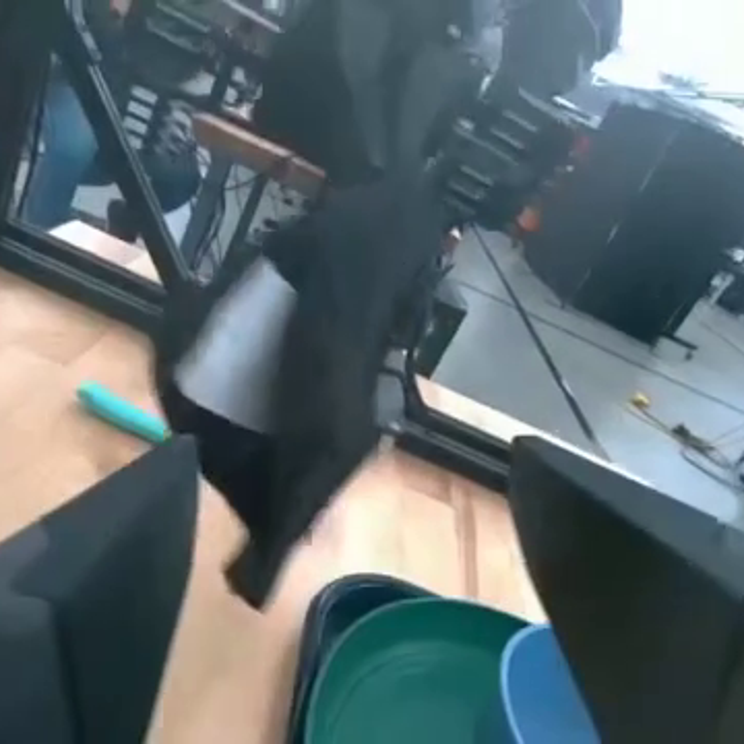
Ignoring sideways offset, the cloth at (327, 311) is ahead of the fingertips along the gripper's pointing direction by 8 centimeters.
